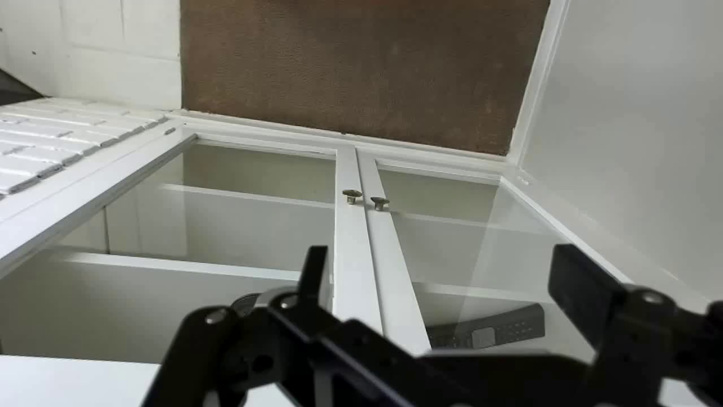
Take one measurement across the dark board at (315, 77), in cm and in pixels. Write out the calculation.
Actual size ≈ 73.3 cm
Edges: (182, 77), (527, 77)
Apparent size = 527 − 182 = 345 px
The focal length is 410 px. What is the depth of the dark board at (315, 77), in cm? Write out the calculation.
Depth = focal length × actual size / apparent size = 410 × 73.3 / 345 = 87.1 cm
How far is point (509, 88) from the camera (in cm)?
89.2
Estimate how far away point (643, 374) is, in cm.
8.0
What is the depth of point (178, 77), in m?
0.891
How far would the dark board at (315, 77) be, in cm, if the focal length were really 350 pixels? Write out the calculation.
Depth = focal length × actual size / apparent size = 350 × 73.3 / 345 = 74.4 cm
